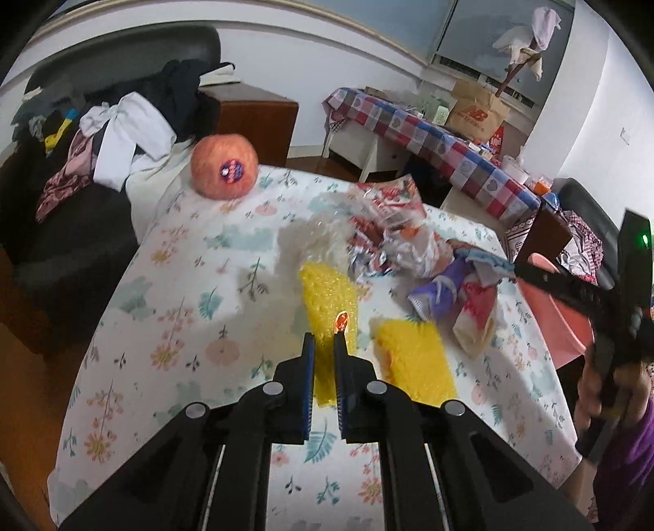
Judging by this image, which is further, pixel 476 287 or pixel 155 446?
pixel 476 287

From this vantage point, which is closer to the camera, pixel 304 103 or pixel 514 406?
pixel 514 406

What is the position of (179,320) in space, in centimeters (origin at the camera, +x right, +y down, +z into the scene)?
(-10.8, 3.2, 16.3)

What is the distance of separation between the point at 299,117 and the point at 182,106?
103.2 centimetres

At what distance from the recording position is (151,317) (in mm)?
155

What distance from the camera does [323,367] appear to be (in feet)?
0.389

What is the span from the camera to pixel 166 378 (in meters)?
0.134

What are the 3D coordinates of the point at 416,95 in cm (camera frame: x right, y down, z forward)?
(56.9, -113.6, 119.4)

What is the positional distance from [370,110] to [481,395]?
1.451 meters

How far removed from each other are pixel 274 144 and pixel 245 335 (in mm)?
470

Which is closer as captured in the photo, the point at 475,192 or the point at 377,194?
the point at 377,194

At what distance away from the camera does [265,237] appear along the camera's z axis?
24.4 cm

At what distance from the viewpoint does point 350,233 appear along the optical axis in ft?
0.787

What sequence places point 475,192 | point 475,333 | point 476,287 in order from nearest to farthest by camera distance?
point 475,333, point 476,287, point 475,192

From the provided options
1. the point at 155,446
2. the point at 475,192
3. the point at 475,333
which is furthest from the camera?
the point at 475,192

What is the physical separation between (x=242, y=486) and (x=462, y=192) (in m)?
1.304

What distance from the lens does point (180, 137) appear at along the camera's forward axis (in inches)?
18.87

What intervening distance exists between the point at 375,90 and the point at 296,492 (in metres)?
1.775

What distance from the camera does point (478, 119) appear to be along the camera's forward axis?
3.389 feet

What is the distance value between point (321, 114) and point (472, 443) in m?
1.700

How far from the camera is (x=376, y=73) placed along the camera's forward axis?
1285 millimetres

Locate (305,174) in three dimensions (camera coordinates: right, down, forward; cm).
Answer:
(-2.7, -14.1, 32.5)

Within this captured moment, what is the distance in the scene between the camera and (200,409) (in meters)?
0.065
